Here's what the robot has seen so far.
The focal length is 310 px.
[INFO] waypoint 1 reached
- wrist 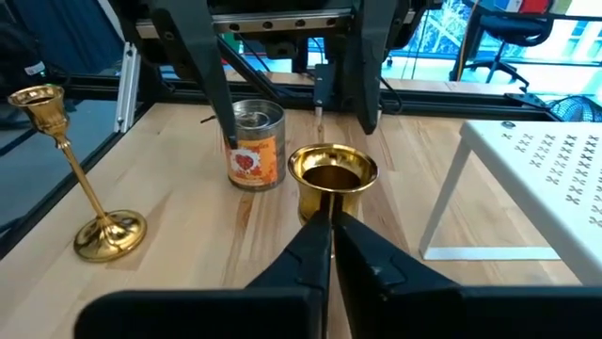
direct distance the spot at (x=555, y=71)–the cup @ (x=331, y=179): 413.6 centimetres
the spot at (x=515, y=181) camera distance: 17.4 centimetres
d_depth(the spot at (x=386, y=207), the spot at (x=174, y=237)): 4.9 centimetres
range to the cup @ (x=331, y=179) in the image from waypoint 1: 11.9 centimetres
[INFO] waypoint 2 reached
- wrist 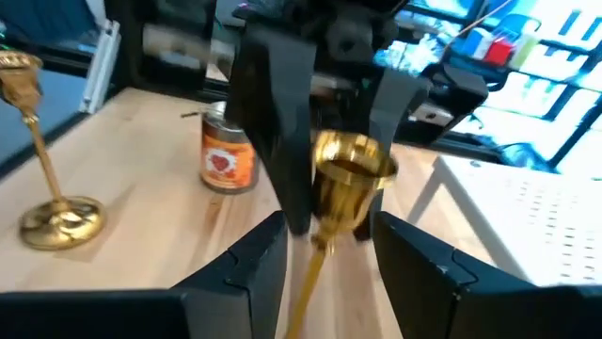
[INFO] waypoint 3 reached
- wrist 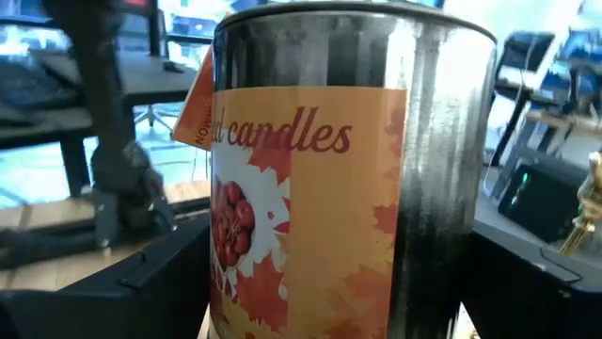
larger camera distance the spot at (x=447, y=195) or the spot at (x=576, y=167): the spot at (x=576, y=167)
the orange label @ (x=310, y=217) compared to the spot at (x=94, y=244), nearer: the orange label @ (x=310, y=217)
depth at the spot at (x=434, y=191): 6.0 centimetres
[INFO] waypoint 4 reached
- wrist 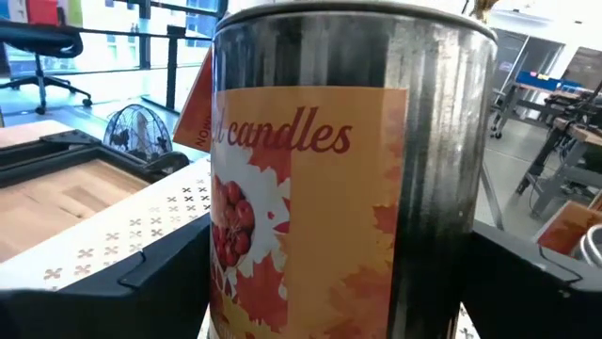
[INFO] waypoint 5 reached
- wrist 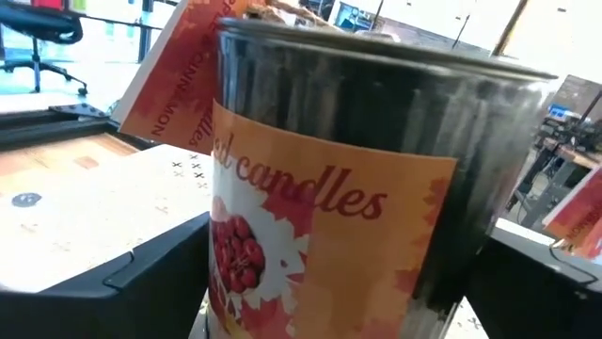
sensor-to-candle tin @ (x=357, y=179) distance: 5.1 centimetres
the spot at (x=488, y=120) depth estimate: 5.0 centimetres
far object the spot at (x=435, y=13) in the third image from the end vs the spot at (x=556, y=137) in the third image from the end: the spot at (x=556, y=137) in the third image from the end
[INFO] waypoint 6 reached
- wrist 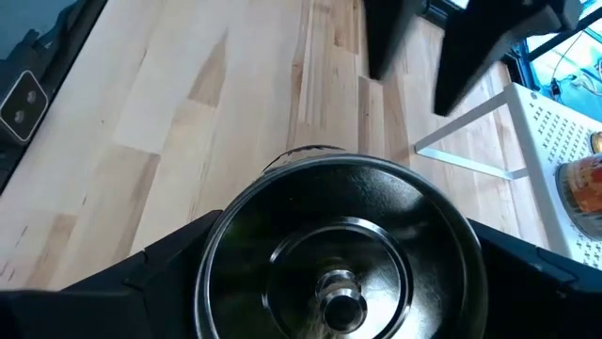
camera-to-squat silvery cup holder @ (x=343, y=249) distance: 7.8 centimetres
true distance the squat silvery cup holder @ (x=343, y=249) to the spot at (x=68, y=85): 31.3 centimetres
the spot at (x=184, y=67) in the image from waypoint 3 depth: 123.0 centimetres
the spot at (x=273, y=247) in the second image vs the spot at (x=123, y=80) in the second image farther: the spot at (x=123, y=80) in the second image
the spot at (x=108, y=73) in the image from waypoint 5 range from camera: 308.3 centimetres
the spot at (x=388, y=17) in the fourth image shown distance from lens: 5.5 centimetres
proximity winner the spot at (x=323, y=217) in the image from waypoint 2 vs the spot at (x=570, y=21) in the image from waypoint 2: the spot at (x=323, y=217) in the image from waypoint 2
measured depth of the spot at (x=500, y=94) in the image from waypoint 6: 33.2 centimetres
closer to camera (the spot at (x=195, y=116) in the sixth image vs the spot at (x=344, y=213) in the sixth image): the spot at (x=344, y=213) in the sixth image
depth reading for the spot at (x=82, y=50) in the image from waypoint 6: 28.8 centimetres
